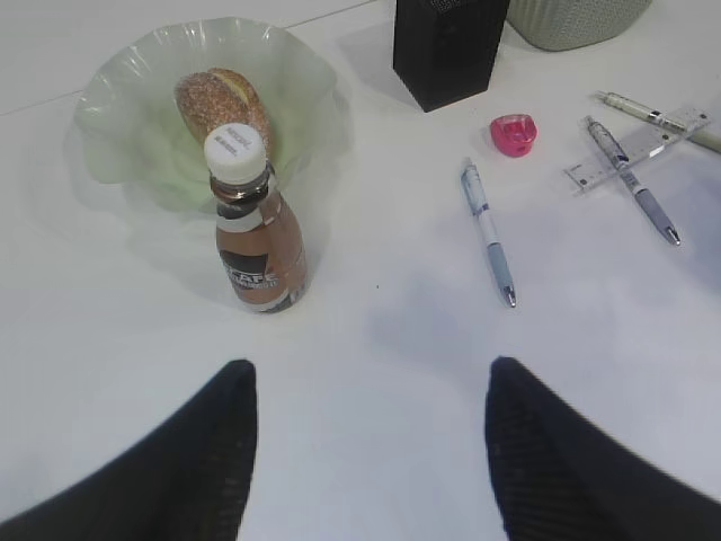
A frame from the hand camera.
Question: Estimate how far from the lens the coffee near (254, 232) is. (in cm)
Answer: It's about 34.1 centimetres away.

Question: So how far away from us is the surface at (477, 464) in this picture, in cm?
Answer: 37.2 centimetres, roughly.

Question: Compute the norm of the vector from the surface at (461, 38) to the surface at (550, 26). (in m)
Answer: Straight line: 0.132 metres.

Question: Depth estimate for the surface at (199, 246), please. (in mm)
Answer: Estimated at 458 millimetres.

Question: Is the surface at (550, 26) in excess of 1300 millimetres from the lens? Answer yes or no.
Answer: No.

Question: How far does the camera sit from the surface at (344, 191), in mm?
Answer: It's 489 millimetres away.

